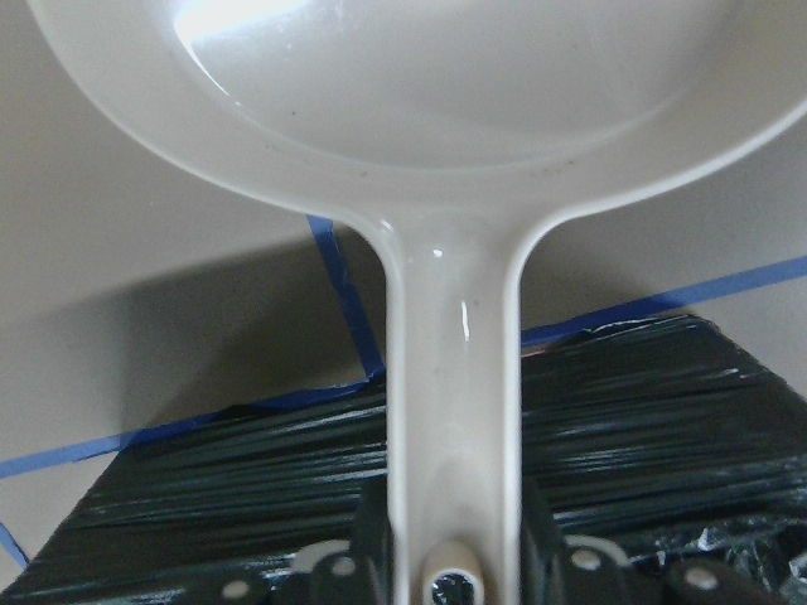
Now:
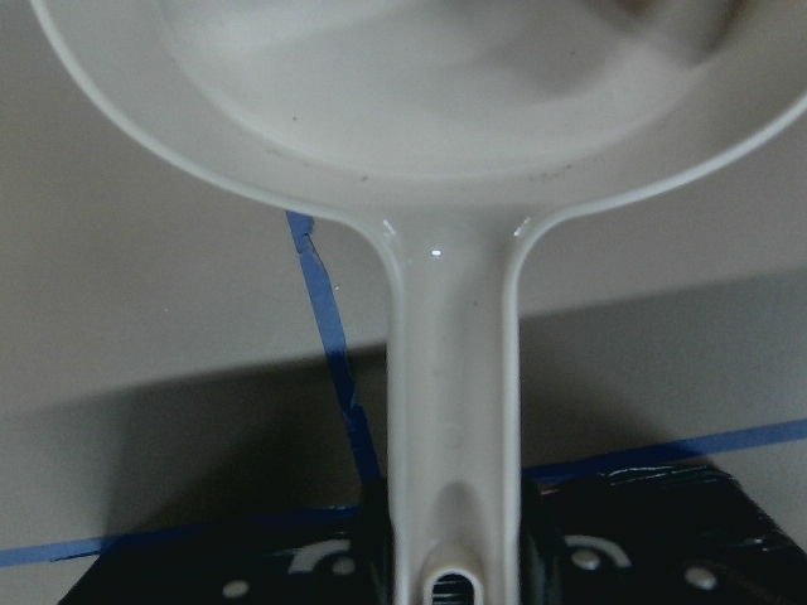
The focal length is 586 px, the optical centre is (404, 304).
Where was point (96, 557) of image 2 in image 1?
[115, 454]
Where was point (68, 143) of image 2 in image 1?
[31, 34]
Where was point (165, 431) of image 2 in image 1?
[167, 325]
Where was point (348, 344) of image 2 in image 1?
[335, 225]
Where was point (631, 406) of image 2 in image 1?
[613, 263]
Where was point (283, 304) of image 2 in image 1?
hidden
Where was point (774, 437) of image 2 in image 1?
[752, 283]
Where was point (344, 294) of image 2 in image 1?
hidden
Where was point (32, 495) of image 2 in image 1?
[47, 399]
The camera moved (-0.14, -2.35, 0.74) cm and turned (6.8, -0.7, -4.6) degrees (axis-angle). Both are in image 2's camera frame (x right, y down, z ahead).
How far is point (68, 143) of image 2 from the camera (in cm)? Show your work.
Same point in image 1: (31, 34)
Lens distortion: small
Corrected for the turn = (31, 34) rotated by (-6.8, 0.7, 4.6) degrees = (77, 89)
Parallax in y = 89 - 143 = -54 px
Pixels from centre = 89 - 304 = -215 px
Depth = (focal length * move down - pixels from centre * move ahead) / parallax = (586 * (-2.35) - (-215) * 0.74) / (-54) = (-1377.1 - (-159.1)) / (-54) = -1218 / (-54) = 22.6 cm
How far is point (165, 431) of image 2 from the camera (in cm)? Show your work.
Same point in image 1: (167, 325)
Lens distortion: small
Corrected for the turn = (167, 325) rotated by (-6.8, 0.7, 4.6) degrees = (169, 376)
Parallax in y = 376 - 431 = -55 px
Pixels from centre = 376 - 304 = 72 px
Depth = (focal length * move down - pixels from centre * move ahead) / parallax = (586 * (-2.35) - 72 * 0.74) / (-55) = (-1377.1 - 53.28) / (-55) = -1430.38 / (-55) = 26.0 cm
